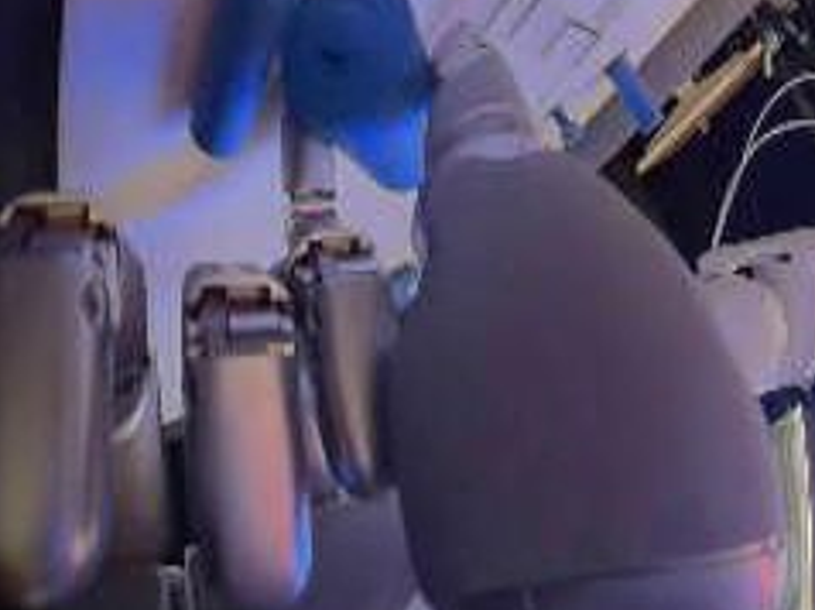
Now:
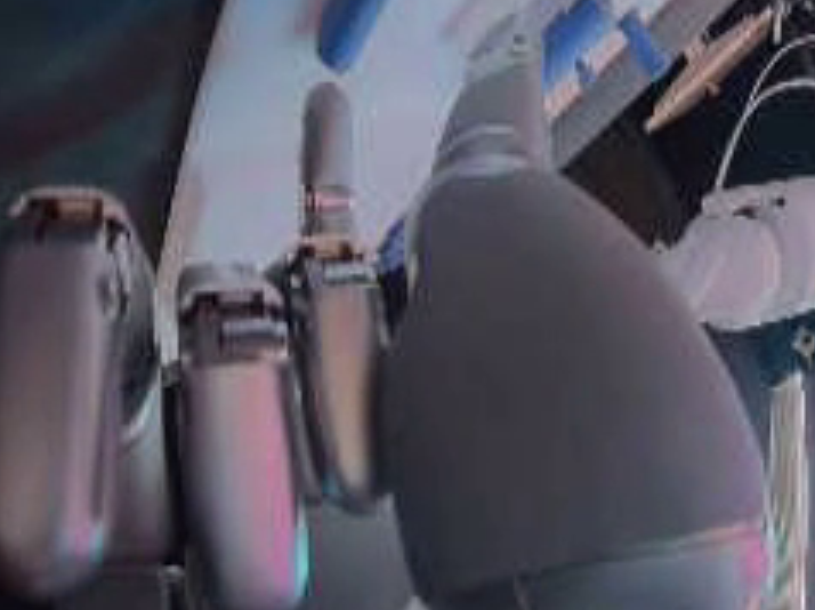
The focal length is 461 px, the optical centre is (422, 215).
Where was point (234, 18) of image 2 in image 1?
[77, 96]
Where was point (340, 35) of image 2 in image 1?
[212, 112]
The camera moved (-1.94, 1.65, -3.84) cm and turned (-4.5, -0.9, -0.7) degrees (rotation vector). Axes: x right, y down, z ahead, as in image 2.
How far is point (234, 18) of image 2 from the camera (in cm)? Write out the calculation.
Match in image 1: (77, 96)
Lens distortion: too large to triangulate
Estimated depth: about 11.9 cm
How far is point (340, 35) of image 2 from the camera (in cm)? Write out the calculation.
Match in image 1: (212, 112)
Lens distortion: too large to triangulate
Estimated depth: about 13.0 cm
